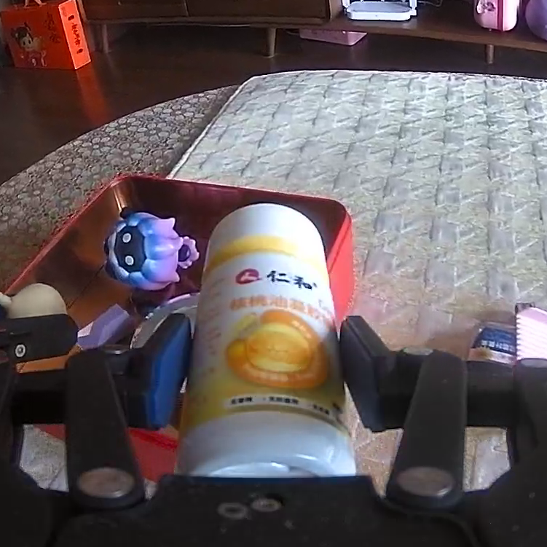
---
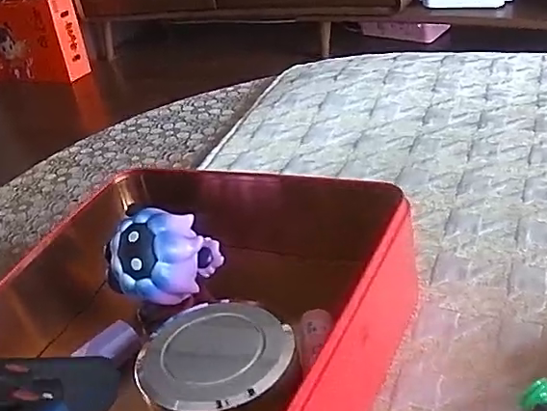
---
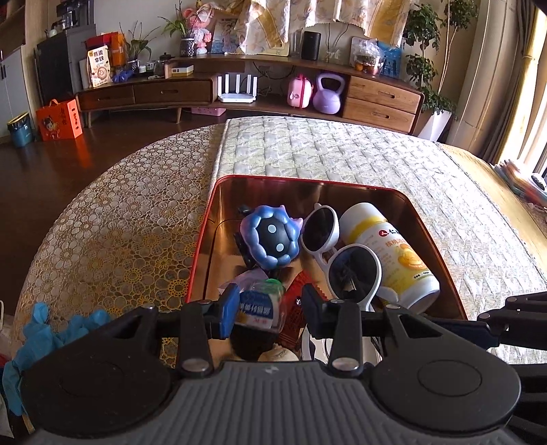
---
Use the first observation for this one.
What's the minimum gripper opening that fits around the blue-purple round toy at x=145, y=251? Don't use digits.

Two inches.

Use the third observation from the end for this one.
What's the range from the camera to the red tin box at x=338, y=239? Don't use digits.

Twelve inches.

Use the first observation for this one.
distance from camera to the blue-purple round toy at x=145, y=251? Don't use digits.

Thirteen inches.

